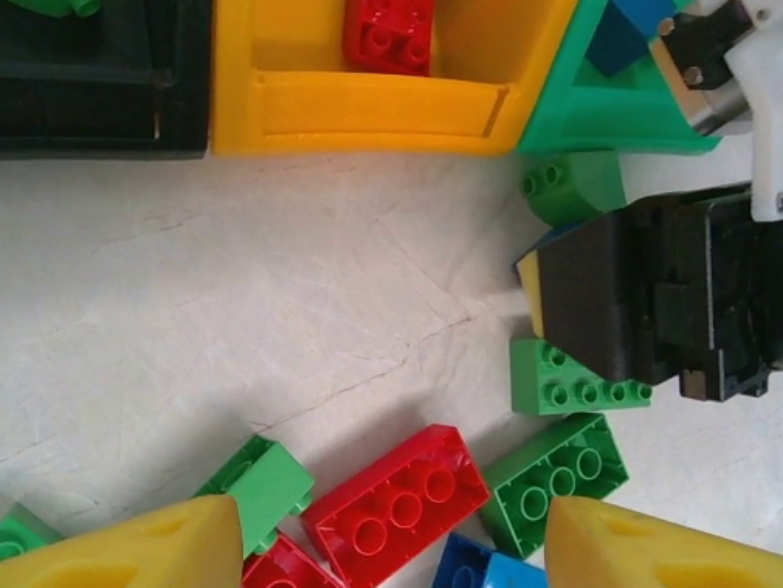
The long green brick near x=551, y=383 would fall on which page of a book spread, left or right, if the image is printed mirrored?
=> left
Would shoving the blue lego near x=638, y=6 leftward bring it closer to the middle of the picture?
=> yes
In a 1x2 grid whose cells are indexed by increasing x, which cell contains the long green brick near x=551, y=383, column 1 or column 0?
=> column 1
